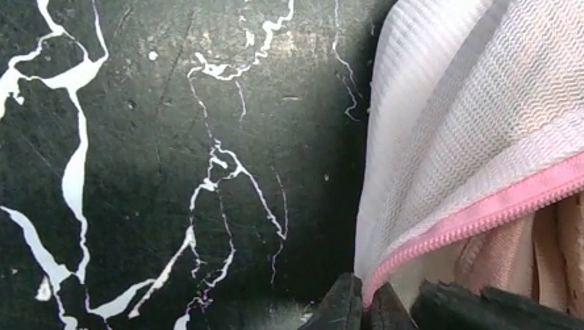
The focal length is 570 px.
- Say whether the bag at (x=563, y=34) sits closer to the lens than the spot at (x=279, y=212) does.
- yes
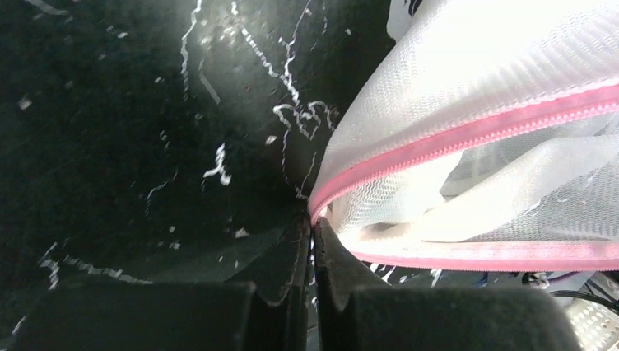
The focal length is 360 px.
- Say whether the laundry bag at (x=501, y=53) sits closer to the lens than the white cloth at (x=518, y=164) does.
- yes
